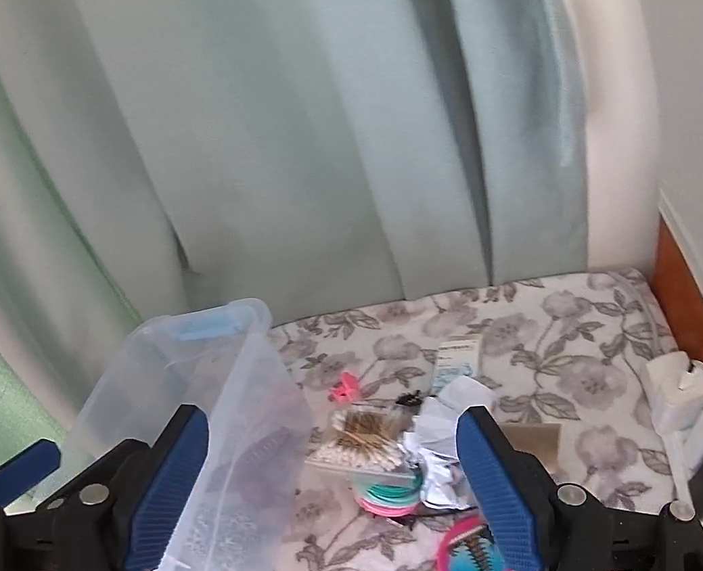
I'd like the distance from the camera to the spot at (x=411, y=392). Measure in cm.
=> ~44.0 centimetres
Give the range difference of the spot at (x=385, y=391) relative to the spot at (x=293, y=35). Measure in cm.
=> ~13.6 centimetres
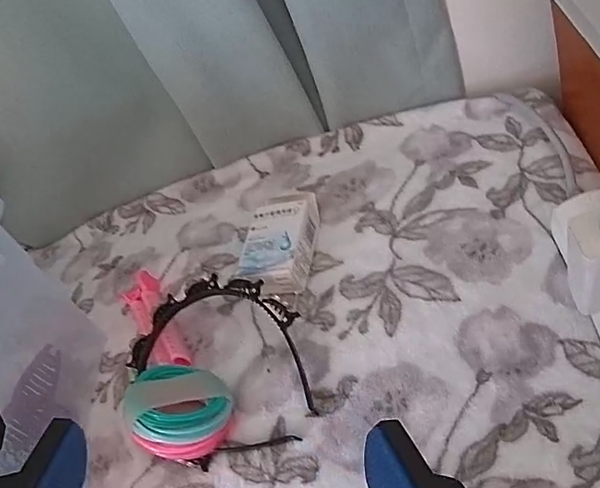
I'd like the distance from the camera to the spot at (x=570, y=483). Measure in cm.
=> ~21.0 centimetres
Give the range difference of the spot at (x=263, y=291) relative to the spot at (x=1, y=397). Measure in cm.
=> ~8.1 centimetres
